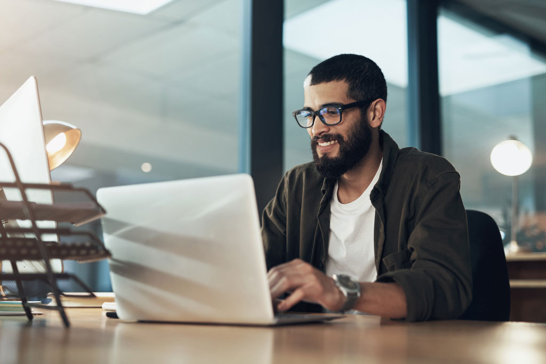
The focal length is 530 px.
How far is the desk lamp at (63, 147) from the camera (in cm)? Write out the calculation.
Endpoints: (51, 120), (51, 170)
Actual size ≈ 13.3 cm
Apparent size = 170 - 120 = 50 px
Distance from the camera = focal length · actual size / apparent size = 530 · 13.3 / 50 = 141.0 cm
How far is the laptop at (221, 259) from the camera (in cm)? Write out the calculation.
Endpoints: (117, 316), (336, 316)
Actual size ≈ 32.9 cm
Apparent size = 336 - 117 = 219 px
Distance from the camera = focal length · actual size / apparent size = 530 · 32.9 / 219 = 79.6 cm
